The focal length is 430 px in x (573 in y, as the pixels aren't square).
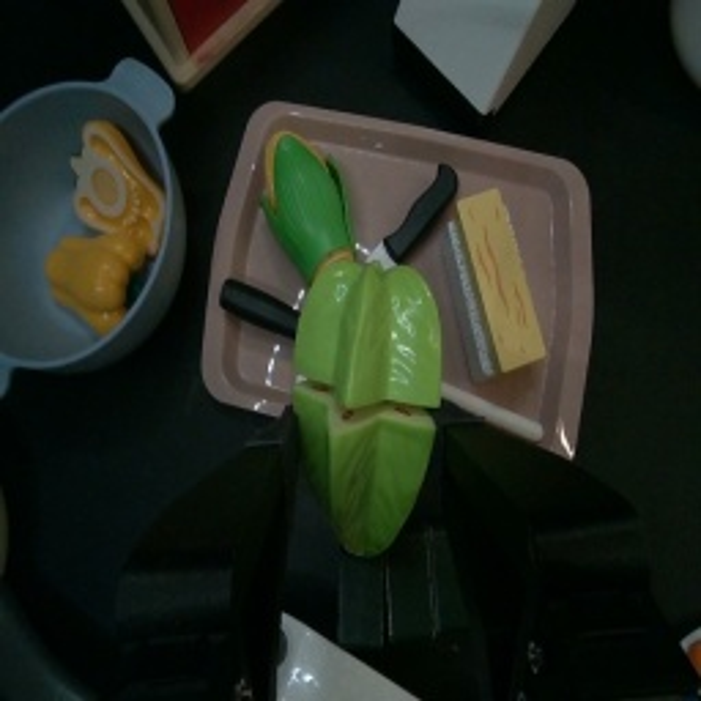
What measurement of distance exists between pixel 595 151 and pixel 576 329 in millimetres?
92

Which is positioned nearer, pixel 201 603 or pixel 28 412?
pixel 201 603

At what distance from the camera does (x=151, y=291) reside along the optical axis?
8.46 inches

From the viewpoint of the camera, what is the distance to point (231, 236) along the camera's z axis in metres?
0.252

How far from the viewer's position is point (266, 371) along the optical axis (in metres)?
0.252

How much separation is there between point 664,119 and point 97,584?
1.320 feet

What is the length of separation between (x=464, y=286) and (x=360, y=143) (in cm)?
9.6

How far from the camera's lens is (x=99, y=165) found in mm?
233

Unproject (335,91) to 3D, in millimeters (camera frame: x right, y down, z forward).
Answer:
(-11, -128, 278)

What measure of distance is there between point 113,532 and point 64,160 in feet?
0.538

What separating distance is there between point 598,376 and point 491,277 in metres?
0.085

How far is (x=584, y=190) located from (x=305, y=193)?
169mm

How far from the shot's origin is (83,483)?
0.247 meters

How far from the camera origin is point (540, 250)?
10.26 inches

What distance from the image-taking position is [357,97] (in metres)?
0.277

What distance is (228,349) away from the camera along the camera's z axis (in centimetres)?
24.8

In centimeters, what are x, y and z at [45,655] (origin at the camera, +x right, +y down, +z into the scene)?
(-16.4, 12.1, 22.7)

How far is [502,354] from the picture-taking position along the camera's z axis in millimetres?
217

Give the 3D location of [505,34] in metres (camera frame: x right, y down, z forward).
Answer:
(0.083, -0.130, 0.231)

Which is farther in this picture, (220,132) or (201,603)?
(220,132)
